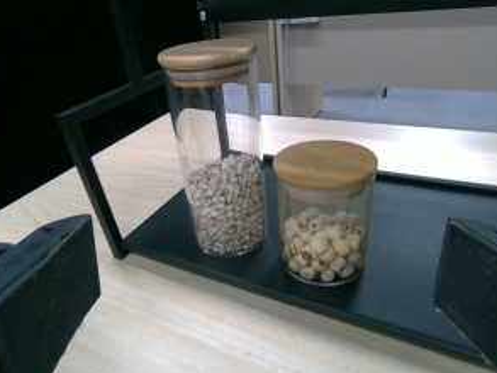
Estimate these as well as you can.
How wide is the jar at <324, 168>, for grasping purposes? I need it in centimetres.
Best guess: 6.1 cm.
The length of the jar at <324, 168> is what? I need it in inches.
4.1 in.
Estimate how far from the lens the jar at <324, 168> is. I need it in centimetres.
The depth is 23.3 cm.
